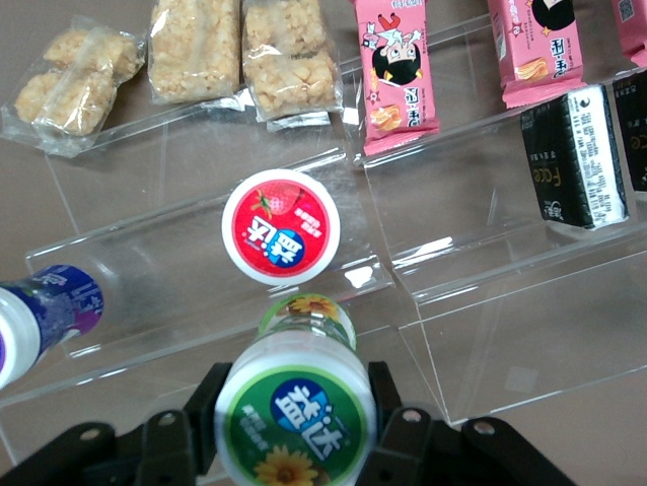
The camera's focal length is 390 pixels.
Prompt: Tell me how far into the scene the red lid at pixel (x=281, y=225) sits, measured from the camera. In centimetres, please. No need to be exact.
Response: 18 centimetres

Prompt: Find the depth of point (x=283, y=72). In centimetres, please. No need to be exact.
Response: 29 centimetres

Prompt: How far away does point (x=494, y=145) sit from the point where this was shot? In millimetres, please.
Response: 340 millimetres

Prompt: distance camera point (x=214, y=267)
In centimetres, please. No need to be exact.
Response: 35 centimetres

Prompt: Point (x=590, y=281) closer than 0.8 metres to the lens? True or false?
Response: true

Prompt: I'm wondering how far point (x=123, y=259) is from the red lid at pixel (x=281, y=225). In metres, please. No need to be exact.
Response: 0.24 metres

